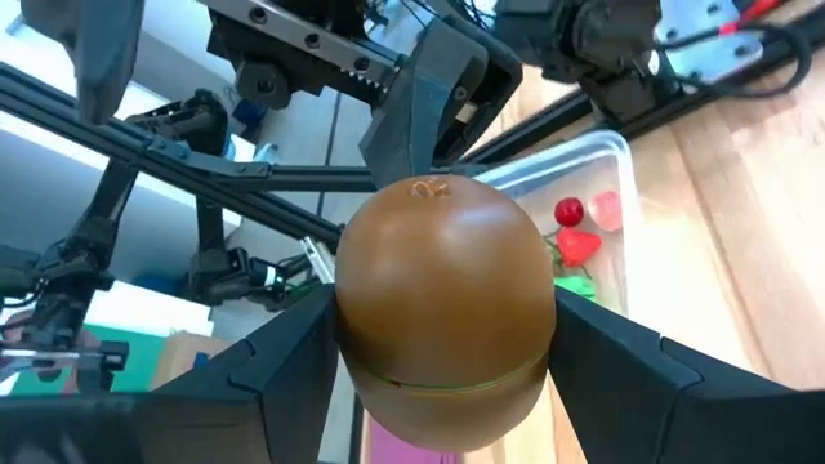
What's the camera depth reading for the small red strawberry seen at x=576, y=242? Give it in cm.
Answer: 33.0 centimetres
Edge to edge, how wide is the small red strawberry seen at x=576, y=242? Give it in cm.
Answer: 3.2 centimetres
